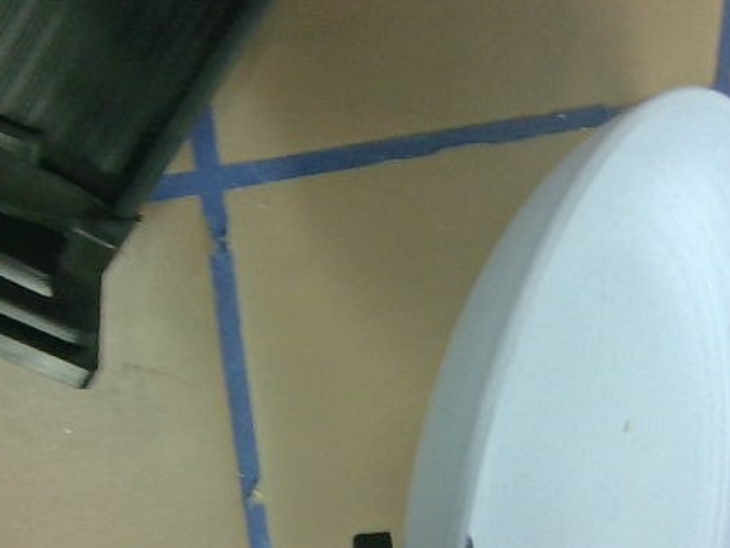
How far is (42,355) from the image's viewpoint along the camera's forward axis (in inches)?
9.28

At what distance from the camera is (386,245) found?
0.34 meters

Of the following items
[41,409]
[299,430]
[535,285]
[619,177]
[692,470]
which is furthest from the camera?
[299,430]

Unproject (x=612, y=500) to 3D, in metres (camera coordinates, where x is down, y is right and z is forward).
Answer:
(0.062, 0.068, 0.222)

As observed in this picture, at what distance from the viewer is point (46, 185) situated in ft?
0.87

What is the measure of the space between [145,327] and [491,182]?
6.18 inches

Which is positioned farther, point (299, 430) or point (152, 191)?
point (299, 430)

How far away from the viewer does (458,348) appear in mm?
148

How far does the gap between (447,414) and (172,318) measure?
20.6 centimetres

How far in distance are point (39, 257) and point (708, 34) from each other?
0.29 metres

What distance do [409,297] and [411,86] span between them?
9.1cm

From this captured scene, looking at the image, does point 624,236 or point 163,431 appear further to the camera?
point 163,431

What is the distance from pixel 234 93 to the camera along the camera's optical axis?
0.30 metres

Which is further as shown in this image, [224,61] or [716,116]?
[224,61]

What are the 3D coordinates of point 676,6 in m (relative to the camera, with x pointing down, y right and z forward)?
(-0.114, 0.132, 0.350)

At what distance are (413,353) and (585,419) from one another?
0.539 feet

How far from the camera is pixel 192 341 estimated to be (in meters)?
0.33

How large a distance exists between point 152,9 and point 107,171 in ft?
0.18

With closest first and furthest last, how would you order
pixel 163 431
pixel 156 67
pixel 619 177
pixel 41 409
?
pixel 619 177, pixel 156 67, pixel 41 409, pixel 163 431

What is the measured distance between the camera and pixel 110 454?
1.099 feet

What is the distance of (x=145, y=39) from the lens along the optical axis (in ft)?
0.88

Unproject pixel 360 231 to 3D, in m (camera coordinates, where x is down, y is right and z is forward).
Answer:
(-0.018, -0.002, 0.337)

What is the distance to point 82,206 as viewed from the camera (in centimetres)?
27.2
